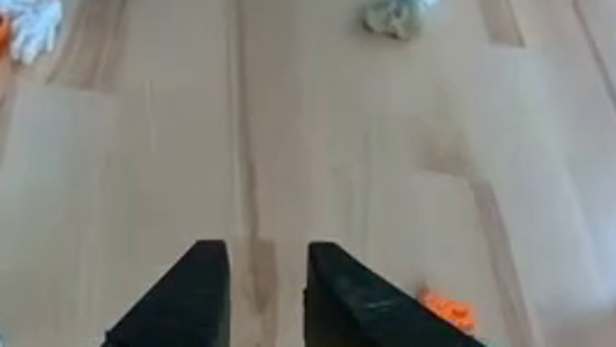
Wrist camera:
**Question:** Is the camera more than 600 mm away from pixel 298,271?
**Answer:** no

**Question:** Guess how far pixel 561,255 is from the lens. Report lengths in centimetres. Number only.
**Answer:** 35.4

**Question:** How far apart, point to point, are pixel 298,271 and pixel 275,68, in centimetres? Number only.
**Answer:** 10.7

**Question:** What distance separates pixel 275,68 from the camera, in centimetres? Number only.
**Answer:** 36.3

